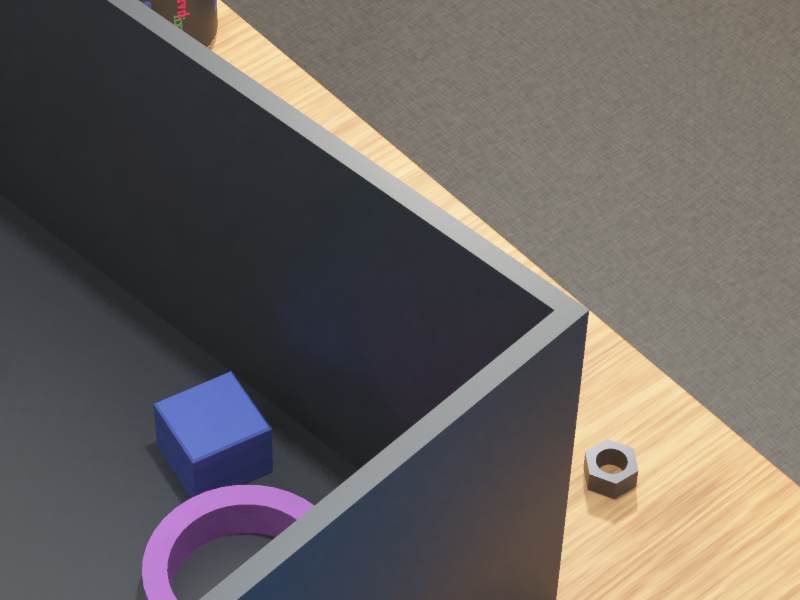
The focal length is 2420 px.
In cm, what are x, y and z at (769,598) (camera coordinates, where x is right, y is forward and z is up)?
(18.6, 121.5, -15.0)

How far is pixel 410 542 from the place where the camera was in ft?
3.407

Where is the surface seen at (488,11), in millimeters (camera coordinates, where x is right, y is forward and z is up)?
(108, 2938, 350)

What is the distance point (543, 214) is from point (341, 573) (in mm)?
1731

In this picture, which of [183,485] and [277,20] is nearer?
[183,485]

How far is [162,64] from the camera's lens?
1174 mm

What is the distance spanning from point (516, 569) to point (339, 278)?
163 mm

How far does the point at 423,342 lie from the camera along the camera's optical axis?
114.2 cm

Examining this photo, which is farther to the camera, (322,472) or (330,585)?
(322,472)

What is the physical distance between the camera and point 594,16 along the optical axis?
2.936 metres

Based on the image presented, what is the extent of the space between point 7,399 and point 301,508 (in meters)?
0.184

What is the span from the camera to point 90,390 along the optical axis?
1294mm

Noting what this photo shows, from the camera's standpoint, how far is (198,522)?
1.212m

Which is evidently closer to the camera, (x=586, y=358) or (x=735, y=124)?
(x=586, y=358)

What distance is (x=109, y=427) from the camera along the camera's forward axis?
127.7 centimetres

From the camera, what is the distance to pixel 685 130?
9.205 feet

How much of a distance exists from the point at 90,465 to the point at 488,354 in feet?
0.856
